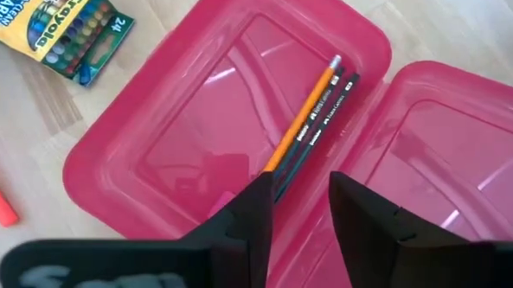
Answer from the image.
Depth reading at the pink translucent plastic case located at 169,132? about 22.2 centimeters
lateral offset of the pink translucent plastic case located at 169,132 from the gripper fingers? 9.4 centimeters left
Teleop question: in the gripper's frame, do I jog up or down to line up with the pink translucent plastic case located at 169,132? down
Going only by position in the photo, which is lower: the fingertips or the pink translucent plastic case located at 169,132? the fingertips
